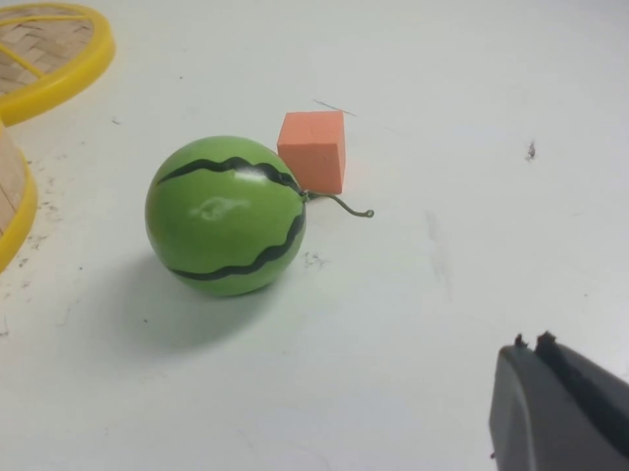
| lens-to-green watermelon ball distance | 0.253 metres |
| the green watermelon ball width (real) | 0.073 metres |
